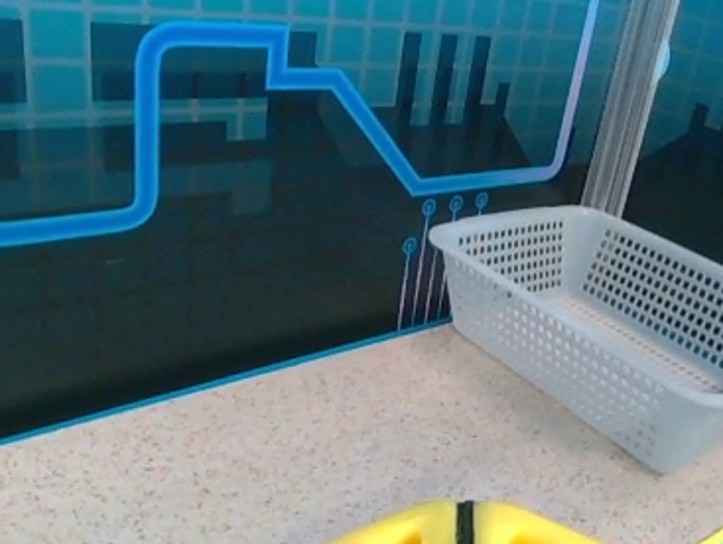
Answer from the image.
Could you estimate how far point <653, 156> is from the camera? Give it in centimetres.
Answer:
85.1 cm
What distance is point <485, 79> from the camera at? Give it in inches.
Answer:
29.1 in
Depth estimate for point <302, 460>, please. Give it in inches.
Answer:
23.3 in
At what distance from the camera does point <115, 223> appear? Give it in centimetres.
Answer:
58.5 cm
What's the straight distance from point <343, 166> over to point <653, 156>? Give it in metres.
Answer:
0.390 m
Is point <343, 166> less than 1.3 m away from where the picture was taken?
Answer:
yes
